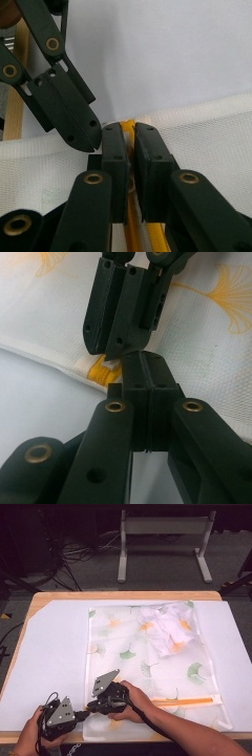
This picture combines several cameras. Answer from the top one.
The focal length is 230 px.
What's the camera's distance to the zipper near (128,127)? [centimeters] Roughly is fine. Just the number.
11

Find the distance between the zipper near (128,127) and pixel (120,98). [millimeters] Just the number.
31

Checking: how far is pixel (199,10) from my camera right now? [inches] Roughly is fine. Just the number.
6

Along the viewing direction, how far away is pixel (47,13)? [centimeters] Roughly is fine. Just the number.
9

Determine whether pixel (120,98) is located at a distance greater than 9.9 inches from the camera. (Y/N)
N

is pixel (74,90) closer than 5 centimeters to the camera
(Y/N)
N

